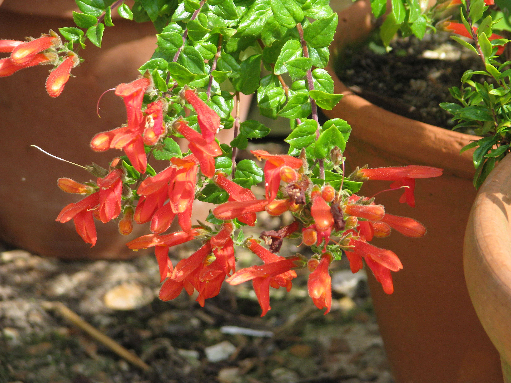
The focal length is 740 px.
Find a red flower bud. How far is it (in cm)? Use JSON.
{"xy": [32, 49], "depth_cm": 37.9}
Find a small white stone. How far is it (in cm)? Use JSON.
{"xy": [220, 351], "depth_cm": 63.9}
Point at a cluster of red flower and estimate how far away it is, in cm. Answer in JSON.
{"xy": [240, 206], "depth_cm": 35.8}
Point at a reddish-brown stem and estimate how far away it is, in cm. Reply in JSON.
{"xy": [311, 100], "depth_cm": 39.8}
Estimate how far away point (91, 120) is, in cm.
63.6
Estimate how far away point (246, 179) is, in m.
0.392
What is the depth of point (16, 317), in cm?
64.2
